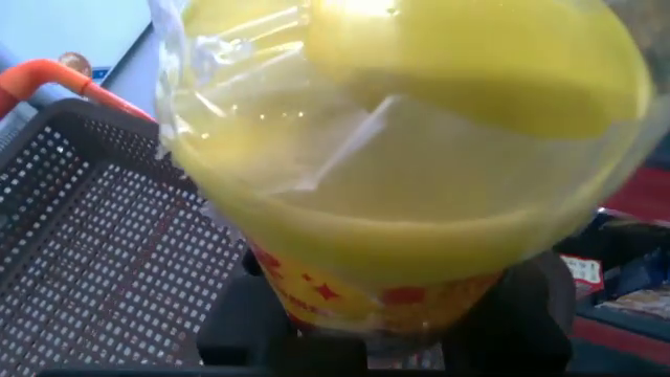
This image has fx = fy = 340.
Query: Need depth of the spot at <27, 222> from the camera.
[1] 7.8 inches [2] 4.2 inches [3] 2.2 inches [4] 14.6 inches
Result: 4
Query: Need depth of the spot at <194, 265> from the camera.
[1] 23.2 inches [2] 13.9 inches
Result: 2
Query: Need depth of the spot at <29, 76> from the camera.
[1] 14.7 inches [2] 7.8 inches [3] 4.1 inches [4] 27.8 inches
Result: 1
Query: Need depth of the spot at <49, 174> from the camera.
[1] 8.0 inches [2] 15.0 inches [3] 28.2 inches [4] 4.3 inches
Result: 2
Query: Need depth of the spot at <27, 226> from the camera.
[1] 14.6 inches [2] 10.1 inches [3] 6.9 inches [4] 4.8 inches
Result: 1
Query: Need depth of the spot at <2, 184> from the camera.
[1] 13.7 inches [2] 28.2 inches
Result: 1
